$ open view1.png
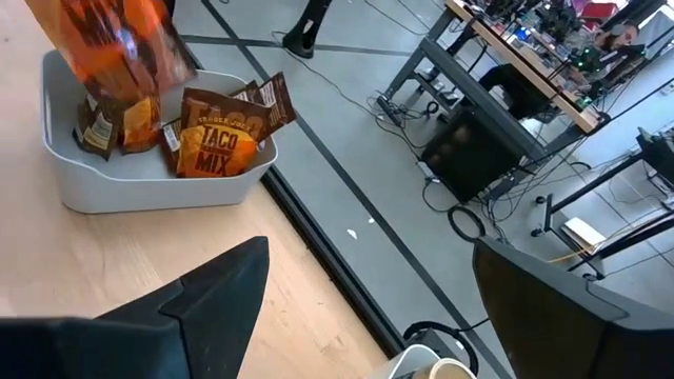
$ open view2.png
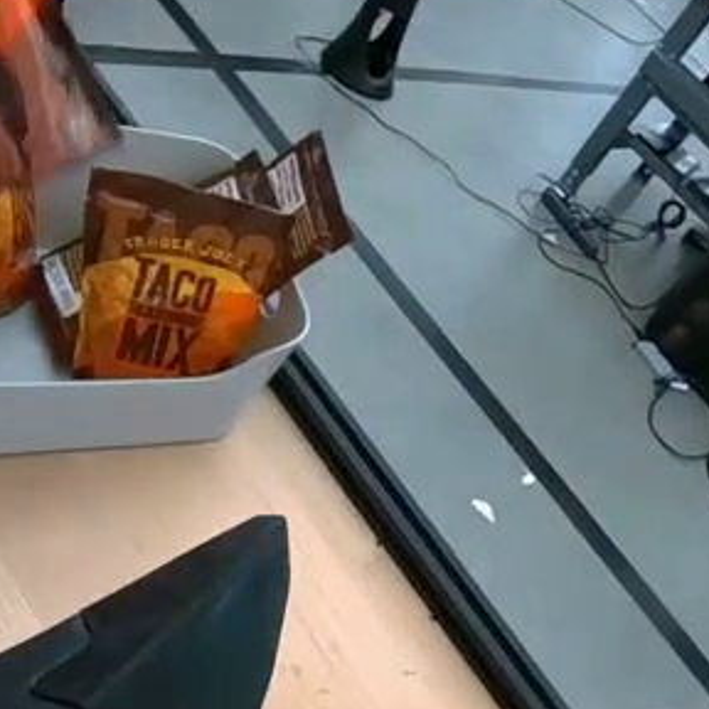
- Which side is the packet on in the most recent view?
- Left
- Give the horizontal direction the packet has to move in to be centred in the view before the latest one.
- Right
